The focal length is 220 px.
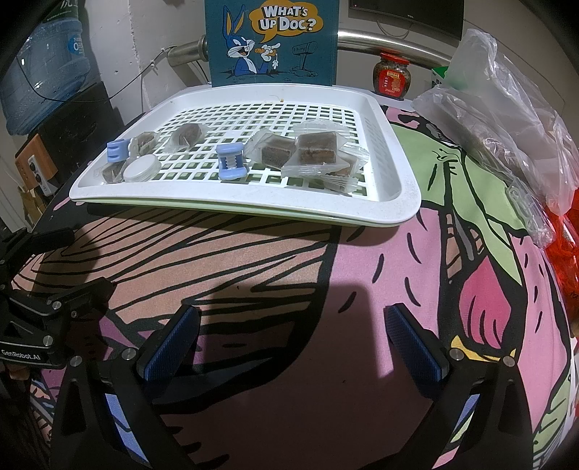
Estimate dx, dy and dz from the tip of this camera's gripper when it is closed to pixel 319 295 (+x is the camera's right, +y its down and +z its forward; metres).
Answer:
(0.015, -0.007, -0.010)

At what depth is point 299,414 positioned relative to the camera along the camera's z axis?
8.2 cm

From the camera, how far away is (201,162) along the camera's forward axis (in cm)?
18.0

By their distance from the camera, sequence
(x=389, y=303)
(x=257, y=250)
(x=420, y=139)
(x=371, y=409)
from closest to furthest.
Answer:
(x=371, y=409), (x=389, y=303), (x=257, y=250), (x=420, y=139)

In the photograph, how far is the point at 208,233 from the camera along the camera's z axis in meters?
0.146

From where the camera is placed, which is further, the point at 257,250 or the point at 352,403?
the point at 257,250

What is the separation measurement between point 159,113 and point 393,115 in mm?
355

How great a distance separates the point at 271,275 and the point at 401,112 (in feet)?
1.103

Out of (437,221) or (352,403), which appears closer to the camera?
(352,403)

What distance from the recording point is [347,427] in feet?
0.249

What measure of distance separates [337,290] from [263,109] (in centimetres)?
25.1

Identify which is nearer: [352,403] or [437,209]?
[352,403]

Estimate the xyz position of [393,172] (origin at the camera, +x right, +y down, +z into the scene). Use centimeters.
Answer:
(7.1, -4.8, 13.8)

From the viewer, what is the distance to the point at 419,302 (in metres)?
0.113

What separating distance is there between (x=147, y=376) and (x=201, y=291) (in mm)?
70

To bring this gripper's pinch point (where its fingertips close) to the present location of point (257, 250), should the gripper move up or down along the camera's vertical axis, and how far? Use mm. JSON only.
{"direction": "up", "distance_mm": 32}

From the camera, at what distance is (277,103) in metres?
0.267

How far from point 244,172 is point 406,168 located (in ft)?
0.370

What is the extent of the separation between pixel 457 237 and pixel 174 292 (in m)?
0.206

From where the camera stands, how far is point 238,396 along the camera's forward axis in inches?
3.42

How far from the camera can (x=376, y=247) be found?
0.452 ft

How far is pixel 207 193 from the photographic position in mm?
114

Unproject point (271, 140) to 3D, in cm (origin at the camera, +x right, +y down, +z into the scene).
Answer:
(-1.5, -7.8, 15.8)

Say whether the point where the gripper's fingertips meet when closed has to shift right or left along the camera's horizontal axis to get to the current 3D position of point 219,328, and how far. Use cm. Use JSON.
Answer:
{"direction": "left", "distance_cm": 3.9}

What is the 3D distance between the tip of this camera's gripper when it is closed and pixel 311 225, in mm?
53

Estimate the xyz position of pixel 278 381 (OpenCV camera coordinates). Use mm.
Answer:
(-6, 67, 92)

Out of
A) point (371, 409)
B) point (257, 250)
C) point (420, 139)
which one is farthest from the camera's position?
point (420, 139)
